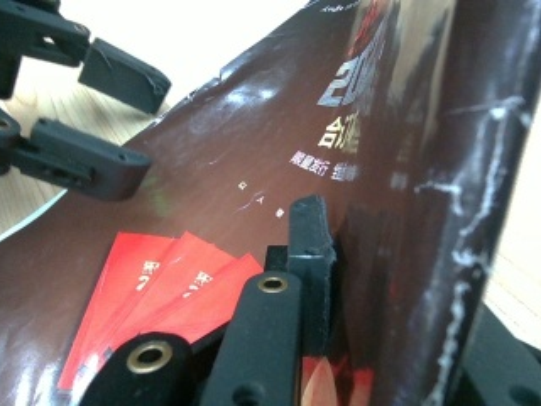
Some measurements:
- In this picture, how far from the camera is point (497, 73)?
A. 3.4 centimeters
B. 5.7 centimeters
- A.
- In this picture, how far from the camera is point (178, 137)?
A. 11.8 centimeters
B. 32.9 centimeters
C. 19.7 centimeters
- C.
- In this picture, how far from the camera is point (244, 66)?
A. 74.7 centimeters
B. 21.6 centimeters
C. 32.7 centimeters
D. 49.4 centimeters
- B.
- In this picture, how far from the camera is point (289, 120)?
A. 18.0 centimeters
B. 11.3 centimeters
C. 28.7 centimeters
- A.
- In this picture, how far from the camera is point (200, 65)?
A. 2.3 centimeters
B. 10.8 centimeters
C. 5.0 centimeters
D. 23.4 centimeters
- D.
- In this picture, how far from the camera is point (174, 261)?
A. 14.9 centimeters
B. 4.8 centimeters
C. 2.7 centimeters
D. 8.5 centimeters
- A.
